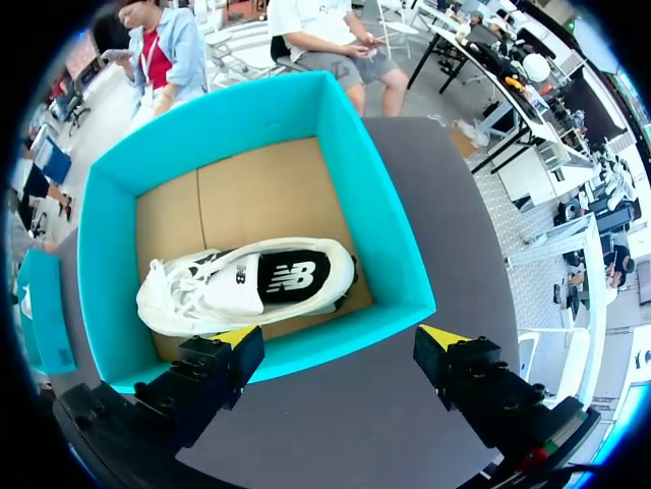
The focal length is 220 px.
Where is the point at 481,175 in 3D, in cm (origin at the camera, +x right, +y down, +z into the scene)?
(120.1, -63.6, 145.5)

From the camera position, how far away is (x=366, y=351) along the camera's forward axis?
28.0cm

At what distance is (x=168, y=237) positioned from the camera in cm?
25.2

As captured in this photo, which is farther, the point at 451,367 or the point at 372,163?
the point at 372,163

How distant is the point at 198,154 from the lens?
250mm

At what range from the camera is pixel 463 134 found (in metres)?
1.249

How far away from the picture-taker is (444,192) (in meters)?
0.366

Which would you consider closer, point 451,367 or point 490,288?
point 451,367

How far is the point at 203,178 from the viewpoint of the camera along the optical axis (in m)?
0.278

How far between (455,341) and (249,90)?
302mm

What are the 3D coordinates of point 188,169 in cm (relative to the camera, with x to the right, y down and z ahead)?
(-24.8, -13.2, 26.8)

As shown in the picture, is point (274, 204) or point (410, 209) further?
point (410, 209)

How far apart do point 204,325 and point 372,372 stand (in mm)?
233

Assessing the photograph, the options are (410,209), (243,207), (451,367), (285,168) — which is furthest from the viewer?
(410,209)

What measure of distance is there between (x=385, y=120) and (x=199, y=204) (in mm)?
378

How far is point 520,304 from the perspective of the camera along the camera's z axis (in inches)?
50.99

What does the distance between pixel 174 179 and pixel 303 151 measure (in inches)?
9.04

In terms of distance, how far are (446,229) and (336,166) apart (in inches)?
8.72

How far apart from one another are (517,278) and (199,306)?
1996 millimetres

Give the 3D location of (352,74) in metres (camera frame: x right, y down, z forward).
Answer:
(0.053, -0.778, 0.714)

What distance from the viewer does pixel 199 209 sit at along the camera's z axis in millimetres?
271

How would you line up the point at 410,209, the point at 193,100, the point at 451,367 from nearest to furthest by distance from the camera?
the point at 451,367, the point at 193,100, the point at 410,209

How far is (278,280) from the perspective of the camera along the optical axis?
0.779ft
